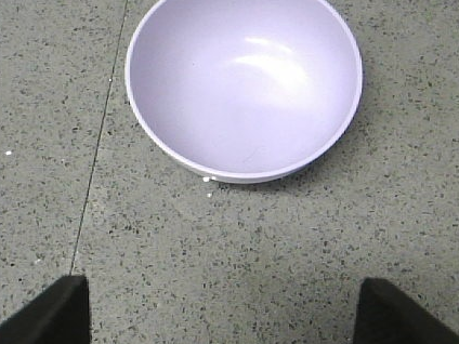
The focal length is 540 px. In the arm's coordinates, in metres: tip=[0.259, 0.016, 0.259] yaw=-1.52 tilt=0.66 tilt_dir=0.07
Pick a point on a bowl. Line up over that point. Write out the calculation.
Bowl: pixel (243, 76)
Spot straight below the gripper: (224, 332)
Error right in the picture ≈ 0.009 m
Error up in the picture ≈ 0.163 m
Picture right, in the arm's axes = (cos(yaw), sin(yaw)) = (cos(-1.52), sin(-1.52)) = (0.051, -0.999)
Picture up, in the arm's axes = (-sin(yaw), cos(yaw)) = (0.999, 0.051)
Move = error right × picture right + error up × picture up = 0.009 × (0.051, -0.999) + 0.163 × (0.999, 0.051) = (0.163, -0.001) m
Goal = tip + move = (0.259, 0.016) + (0.163, -0.001) = (0.422, 0.015) m
Length of the move = √(0.163² + (-0.001)²) = 0.163 m
Lined up before the move (within 0.02 m)? 0.163 ≥ 0.02, so no
